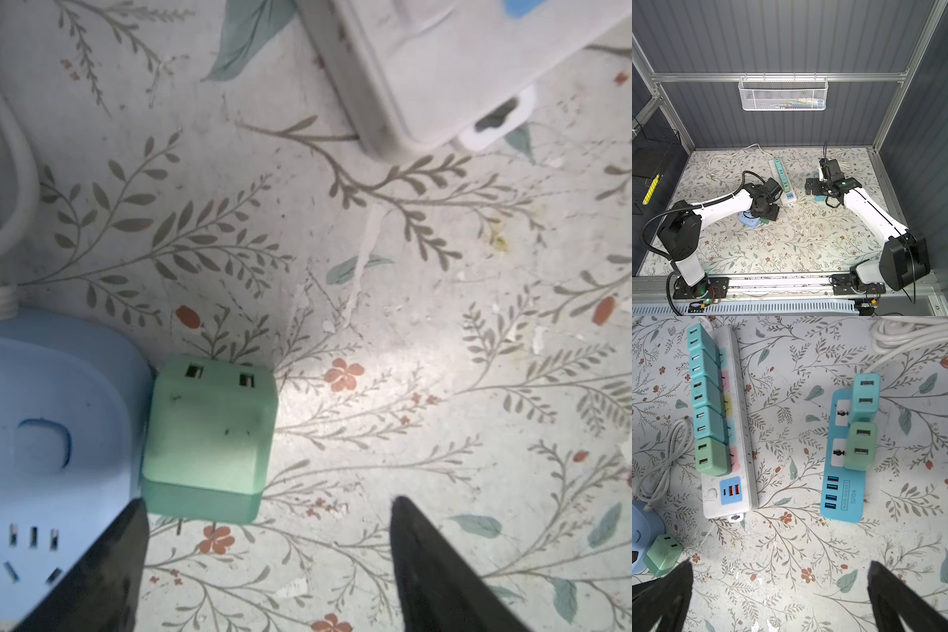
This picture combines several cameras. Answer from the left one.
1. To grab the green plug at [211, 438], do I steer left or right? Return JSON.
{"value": "left"}
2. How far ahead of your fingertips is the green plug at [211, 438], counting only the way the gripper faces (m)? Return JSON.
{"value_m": 0.024}
